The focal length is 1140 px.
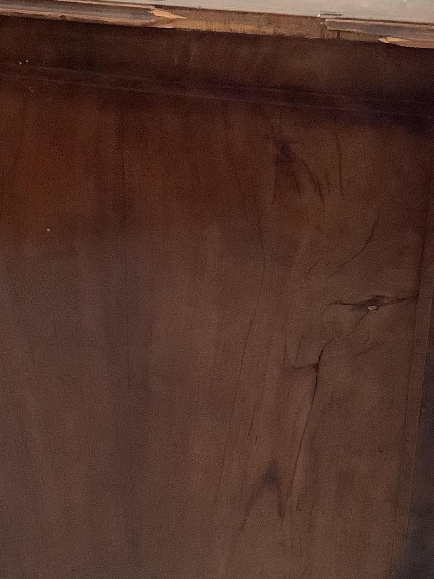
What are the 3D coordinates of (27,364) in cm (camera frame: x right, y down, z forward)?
(-17, 7, 104)

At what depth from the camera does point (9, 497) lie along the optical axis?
1115 mm

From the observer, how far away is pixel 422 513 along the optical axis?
0.97 m

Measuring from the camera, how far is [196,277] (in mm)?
948

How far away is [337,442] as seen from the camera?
0.97 metres

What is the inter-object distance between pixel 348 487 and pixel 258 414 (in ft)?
0.33

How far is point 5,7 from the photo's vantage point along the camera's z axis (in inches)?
35.1

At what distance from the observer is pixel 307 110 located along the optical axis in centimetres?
85

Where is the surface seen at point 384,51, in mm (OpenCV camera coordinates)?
(116, -164, 811)

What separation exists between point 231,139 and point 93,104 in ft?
0.38

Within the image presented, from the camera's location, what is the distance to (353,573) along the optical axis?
1015 mm

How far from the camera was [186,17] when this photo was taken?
0.85 m

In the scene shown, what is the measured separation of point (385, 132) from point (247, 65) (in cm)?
11

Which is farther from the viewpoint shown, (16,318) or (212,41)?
(16,318)

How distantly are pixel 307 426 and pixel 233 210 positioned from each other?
20 cm

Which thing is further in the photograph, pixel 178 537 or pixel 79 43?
pixel 178 537

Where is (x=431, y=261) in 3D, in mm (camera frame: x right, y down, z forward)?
(162, -21, 874)

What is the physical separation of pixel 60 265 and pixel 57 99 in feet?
0.48

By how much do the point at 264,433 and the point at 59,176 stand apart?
0.92 ft

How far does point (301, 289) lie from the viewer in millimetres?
921
